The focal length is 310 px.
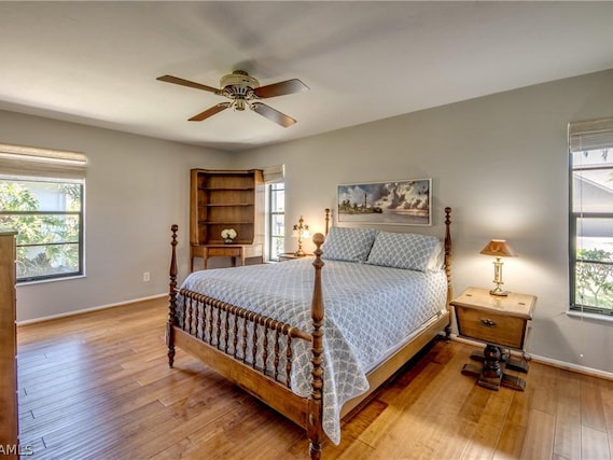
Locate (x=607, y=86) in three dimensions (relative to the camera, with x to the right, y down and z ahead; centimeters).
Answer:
(243, -116, 253)

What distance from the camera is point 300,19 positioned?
6.08 ft

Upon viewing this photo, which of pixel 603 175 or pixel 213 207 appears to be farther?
pixel 213 207

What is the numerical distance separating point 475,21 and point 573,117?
1497 mm

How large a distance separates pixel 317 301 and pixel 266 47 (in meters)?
1.76

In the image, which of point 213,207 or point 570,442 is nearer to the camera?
point 570,442

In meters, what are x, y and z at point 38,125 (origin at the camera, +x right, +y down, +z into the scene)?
(-3.18, -1.24, 3.59)

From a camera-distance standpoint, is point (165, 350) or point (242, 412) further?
point (165, 350)

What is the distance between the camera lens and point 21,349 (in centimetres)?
289

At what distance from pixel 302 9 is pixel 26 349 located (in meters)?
3.74

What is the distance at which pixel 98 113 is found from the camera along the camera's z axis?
3481mm

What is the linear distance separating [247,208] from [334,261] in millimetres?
2336

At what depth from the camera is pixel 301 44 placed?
211cm

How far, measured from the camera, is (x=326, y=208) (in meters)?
4.36

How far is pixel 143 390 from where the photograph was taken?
2252 millimetres

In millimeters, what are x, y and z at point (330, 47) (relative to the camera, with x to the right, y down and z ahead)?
(165, -1278, 2161)

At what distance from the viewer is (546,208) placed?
2766 mm

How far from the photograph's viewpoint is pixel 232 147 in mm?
5308

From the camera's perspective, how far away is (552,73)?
260 centimetres

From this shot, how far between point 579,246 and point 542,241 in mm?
251

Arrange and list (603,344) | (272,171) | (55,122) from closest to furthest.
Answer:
(603,344)
(55,122)
(272,171)

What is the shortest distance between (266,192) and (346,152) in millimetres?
1755

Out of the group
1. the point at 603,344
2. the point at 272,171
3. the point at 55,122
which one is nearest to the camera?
the point at 603,344
